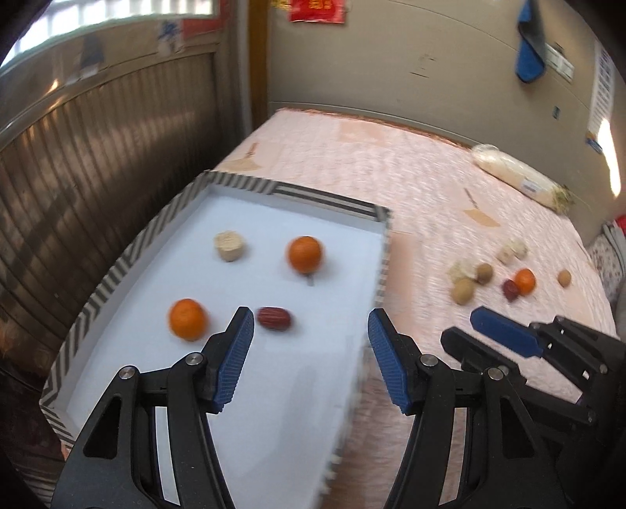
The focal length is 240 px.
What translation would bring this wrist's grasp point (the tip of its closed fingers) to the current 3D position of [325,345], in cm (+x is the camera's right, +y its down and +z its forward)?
(1.3, 3.4, 4.5)

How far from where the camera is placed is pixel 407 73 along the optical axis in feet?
1.72

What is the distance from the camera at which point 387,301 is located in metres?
0.20

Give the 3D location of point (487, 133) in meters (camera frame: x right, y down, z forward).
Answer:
(0.602, -0.414, 0.570)

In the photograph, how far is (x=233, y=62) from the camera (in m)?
0.48

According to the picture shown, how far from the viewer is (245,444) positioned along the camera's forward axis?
12.3 centimetres

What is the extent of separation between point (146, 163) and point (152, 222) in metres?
0.23

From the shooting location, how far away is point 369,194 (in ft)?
1.02

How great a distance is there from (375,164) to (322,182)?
117 mm

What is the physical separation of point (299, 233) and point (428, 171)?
0.29 meters

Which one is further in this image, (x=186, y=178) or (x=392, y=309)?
(x=186, y=178)

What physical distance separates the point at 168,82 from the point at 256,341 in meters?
0.47

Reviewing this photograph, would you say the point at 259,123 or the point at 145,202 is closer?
the point at 145,202

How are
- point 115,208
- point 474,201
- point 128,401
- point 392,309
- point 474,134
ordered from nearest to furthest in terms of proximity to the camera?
point 128,401 < point 392,309 < point 115,208 < point 474,201 < point 474,134

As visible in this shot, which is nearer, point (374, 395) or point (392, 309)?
point (374, 395)

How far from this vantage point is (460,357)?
10.8 centimetres

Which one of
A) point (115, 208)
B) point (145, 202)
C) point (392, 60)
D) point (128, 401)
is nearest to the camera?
point (128, 401)

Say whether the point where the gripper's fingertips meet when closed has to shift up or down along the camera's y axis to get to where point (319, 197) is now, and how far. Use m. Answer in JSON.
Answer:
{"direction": "up", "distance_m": 0.096}

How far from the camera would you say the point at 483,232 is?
281 mm

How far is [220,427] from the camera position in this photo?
12.8cm

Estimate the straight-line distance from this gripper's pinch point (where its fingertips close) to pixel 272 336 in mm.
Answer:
62

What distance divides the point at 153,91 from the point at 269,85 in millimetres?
466

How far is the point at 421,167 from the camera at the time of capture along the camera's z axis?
0.39 metres

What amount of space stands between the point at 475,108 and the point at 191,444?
0.91 metres

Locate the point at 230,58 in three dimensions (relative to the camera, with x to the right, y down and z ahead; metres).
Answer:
(-0.210, -0.526, 0.458)

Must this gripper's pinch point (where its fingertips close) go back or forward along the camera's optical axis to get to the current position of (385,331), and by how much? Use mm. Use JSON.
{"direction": "back", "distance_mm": 35}

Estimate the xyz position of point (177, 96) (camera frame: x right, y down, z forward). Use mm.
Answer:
(-262, -317, 348)
